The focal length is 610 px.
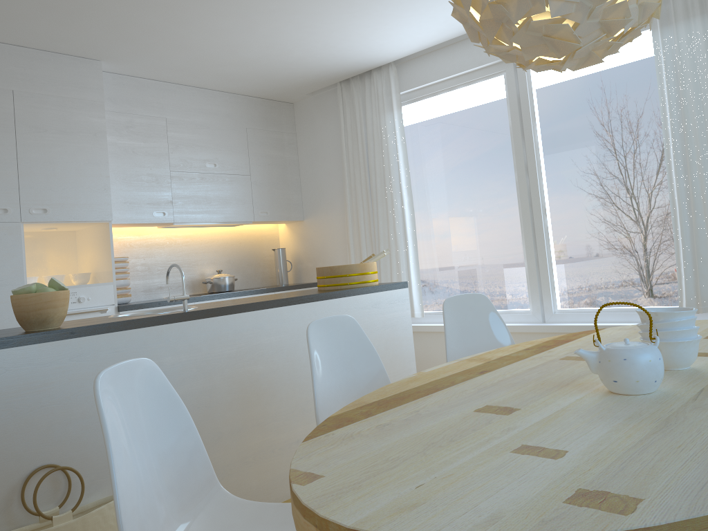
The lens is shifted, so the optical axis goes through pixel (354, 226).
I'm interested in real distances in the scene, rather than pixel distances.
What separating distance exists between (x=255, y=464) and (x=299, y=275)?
3231mm

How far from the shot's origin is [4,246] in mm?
3784

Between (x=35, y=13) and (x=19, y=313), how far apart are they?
6.86ft

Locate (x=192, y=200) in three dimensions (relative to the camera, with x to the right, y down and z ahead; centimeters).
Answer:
(-133, -22, 503)

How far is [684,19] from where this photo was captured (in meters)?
3.55

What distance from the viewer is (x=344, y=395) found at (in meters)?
2.22

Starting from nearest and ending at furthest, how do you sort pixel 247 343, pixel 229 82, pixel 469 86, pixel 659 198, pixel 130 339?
1. pixel 130 339
2. pixel 247 343
3. pixel 659 198
4. pixel 469 86
5. pixel 229 82

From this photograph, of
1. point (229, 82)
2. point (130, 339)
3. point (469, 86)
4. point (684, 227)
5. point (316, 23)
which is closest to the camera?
point (130, 339)

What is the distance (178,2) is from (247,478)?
264 cm

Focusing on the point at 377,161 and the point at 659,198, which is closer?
the point at 659,198

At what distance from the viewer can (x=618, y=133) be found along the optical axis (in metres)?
3.98

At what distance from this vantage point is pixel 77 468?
224 cm

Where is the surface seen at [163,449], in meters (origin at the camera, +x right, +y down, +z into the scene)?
(-0.49, 0.57, 1.56)

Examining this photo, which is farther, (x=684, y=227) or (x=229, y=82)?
(x=229, y=82)

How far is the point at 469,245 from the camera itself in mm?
4761

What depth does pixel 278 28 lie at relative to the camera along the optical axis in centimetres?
409

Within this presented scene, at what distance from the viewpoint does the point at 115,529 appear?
2.19 meters

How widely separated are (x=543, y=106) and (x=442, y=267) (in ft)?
4.84

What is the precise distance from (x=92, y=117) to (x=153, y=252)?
1.31 metres

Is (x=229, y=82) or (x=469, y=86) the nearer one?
(x=469, y=86)

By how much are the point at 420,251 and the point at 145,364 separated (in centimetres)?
366

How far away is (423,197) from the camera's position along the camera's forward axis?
506 centimetres

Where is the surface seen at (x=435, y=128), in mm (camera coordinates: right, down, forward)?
(663, -799, 4954)
